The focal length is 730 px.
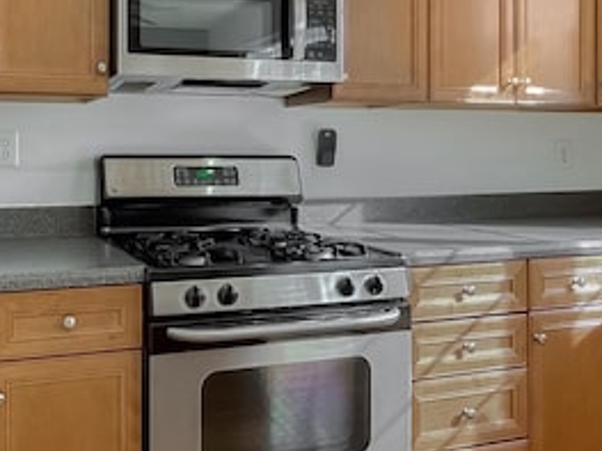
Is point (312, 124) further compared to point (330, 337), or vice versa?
point (312, 124)

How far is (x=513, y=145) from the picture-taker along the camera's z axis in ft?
10.5

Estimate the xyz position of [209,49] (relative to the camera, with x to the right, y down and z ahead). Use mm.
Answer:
(-271, -523, 2110)

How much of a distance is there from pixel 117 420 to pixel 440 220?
5.23 feet

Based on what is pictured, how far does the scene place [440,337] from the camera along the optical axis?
2.32 metres

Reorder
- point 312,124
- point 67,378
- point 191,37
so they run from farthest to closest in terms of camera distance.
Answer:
point 312,124, point 191,37, point 67,378

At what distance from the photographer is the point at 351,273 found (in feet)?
6.84

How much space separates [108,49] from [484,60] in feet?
4.45

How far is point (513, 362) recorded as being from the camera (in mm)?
2461

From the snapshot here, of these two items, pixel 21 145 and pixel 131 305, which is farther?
pixel 21 145

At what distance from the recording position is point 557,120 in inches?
129

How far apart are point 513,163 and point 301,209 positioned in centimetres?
101

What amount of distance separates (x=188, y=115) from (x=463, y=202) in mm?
1185

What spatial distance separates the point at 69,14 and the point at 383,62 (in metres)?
1.07

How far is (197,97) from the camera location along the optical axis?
247 cm

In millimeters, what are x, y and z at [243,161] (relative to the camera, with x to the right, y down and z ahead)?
(-204, -224, 2523)

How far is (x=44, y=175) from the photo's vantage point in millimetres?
2229

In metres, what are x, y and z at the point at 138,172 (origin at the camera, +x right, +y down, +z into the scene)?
(-0.53, -0.17, 2.32)

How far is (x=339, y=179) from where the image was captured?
2.79m

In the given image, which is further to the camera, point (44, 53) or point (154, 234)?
point (154, 234)

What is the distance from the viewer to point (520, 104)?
9.22 ft

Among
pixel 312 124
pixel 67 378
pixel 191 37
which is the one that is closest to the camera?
pixel 67 378

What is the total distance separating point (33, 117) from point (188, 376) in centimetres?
96
